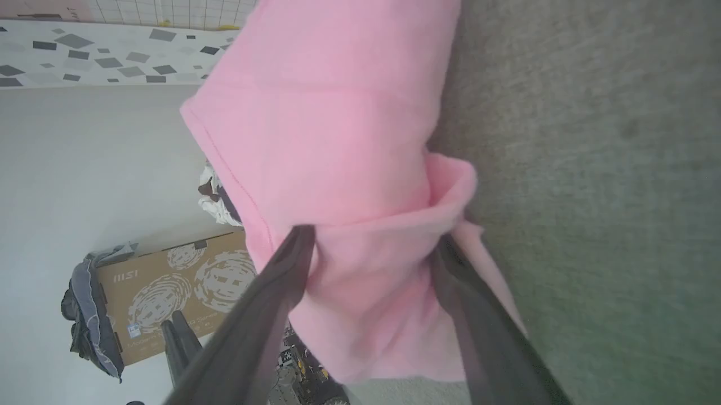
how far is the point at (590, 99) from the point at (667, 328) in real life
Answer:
0.064 meters.
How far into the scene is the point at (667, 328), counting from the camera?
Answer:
0.068 meters.
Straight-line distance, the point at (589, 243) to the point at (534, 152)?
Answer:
0.031 meters.
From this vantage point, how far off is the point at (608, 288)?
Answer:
0.078 meters.
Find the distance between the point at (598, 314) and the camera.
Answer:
0.082 meters.
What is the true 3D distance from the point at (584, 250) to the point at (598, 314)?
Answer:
0.020 meters.
